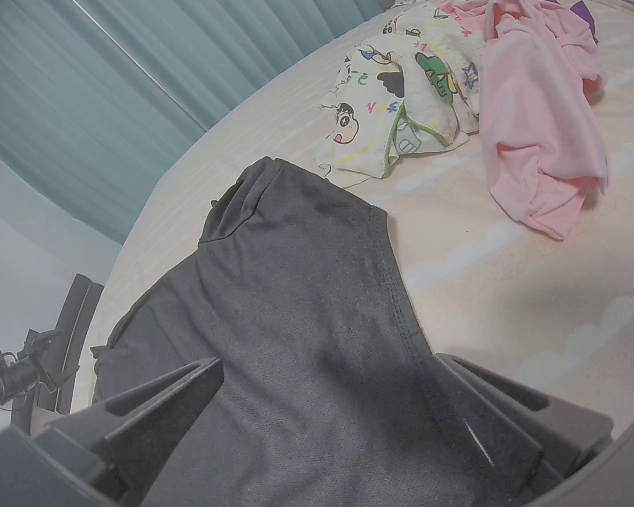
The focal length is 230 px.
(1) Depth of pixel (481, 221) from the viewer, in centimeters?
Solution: 13
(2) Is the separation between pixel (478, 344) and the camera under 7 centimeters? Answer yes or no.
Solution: No.
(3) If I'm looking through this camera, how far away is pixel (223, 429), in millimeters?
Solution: 144
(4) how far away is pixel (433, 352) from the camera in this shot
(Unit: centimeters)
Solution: 11
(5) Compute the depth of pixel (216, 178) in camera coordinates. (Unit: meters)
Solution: 0.45
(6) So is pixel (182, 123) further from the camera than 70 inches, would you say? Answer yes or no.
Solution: No.
